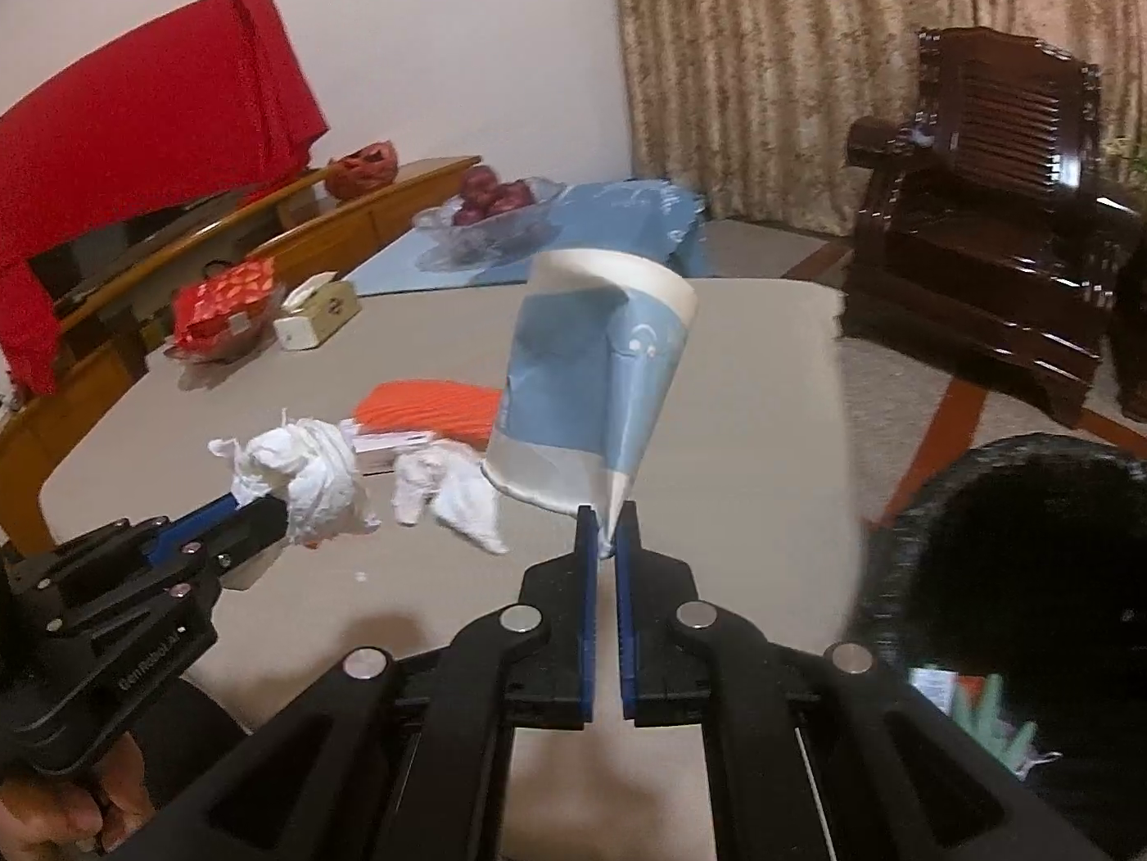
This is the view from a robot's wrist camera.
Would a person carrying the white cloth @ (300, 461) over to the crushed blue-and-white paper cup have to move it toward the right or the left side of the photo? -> Right.
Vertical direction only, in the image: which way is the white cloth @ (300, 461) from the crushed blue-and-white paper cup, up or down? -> Down.
